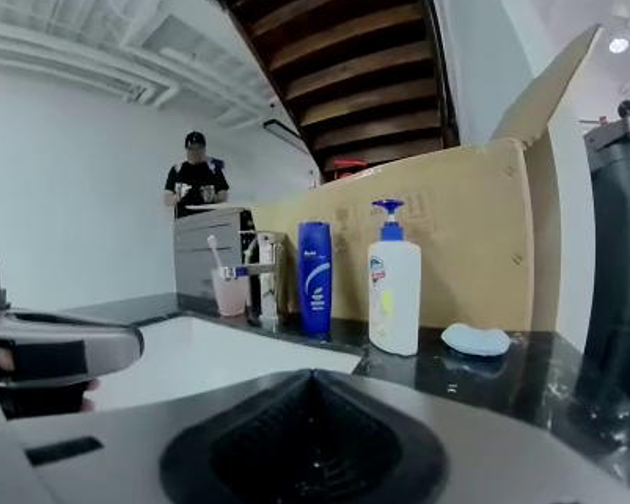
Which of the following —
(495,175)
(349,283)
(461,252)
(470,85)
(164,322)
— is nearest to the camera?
(495,175)

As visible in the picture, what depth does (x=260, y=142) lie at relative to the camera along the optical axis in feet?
10.854

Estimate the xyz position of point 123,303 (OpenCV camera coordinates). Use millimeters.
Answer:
(-555, 150, 569)

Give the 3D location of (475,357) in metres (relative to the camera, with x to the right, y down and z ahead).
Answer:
(0.199, 0.130, 0.249)

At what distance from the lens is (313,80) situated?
5.567 ft

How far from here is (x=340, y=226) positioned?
0.411m

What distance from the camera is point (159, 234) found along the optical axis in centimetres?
219.0

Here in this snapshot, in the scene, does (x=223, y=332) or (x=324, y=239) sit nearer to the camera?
(x=324, y=239)

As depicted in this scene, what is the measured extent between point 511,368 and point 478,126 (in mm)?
1483

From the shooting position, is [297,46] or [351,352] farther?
[297,46]

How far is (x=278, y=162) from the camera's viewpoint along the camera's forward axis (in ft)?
11.866

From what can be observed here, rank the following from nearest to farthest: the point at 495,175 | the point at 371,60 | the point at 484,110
1. the point at 495,175
2. the point at 484,110
3. the point at 371,60

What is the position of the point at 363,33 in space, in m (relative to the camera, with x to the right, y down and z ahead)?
(0.336, -1.489, 1.267)

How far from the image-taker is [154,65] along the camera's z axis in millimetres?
1577

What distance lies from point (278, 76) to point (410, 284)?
212.6 centimetres

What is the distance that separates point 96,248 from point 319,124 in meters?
2.350

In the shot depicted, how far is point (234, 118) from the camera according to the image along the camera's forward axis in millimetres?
2734

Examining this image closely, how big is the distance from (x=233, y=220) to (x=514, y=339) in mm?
898

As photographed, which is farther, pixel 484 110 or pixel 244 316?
pixel 484 110

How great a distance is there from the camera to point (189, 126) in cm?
240.1

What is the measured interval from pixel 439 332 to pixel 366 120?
2.141 metres

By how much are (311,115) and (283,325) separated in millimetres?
2078

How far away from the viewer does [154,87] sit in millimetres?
1763
